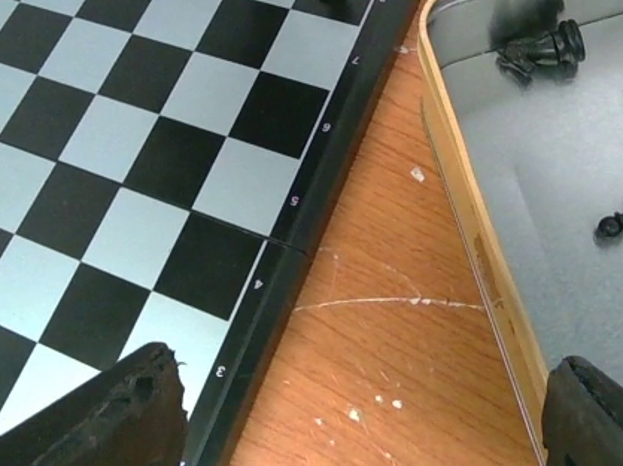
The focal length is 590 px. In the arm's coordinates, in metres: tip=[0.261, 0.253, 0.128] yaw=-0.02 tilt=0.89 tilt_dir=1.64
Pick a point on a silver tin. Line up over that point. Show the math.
Silver tin: at (584, 143)
Going straight down, the gripper lands at: (408, 400)
Offset right in the image ≈ 0.072 m
Offset up in the image ≈ 0.093 m
Image right, in the arm's axes = (cos(yaw), sin(yaw)) = (cos(-0.02), sin(-0.02)) = (1.000, -0.020)
Image up, in the arm's axes = (-sin(yaw), cos(yaw)) = (0.020, 1.000)
Move = offset right × image right + offset up × image up = 0.072 × (1.000, -0.020) + 0.093 × (0.020, 1.000) = (0.074, 0.092) m
Goal = tip + move = (0.261, 0.253) + (0.074, 0.092) = (0.335, 0.345) m
Length of the move = √(0.074² + 0.092²) = 0.118 m
Lined up to begin with (within 0.02 m)? 0.118 ≥ 0.02, so no
